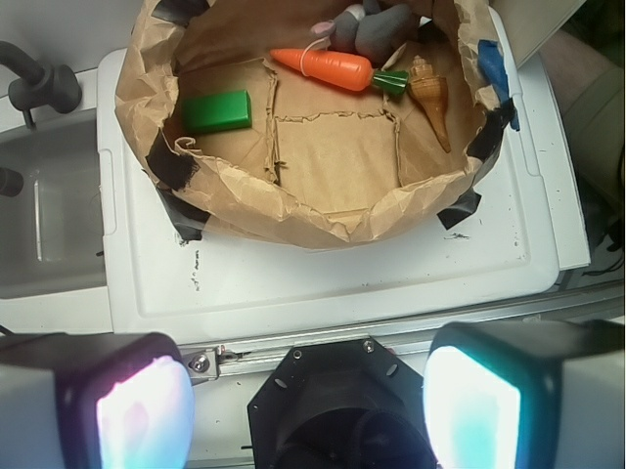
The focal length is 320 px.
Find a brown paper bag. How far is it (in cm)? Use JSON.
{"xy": [335, 168], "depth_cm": 28.3}
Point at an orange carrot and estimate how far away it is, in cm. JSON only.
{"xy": [346, 70], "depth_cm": 27.1}
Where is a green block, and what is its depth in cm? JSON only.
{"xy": [225, 111], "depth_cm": 28.1}
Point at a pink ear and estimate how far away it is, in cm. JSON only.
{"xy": [325, 28], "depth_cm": 25.3}
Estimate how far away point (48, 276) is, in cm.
31.9
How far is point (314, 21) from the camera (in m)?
0.290
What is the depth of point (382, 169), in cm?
28.1
